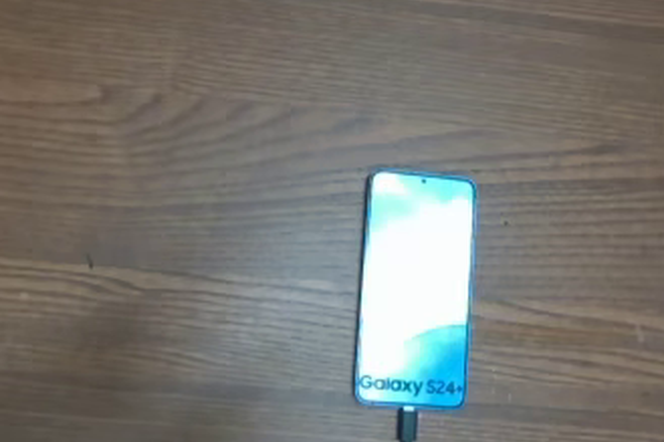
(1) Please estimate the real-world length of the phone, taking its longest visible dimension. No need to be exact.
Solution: 0.16 m
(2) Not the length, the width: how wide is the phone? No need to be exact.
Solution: 0.08 m
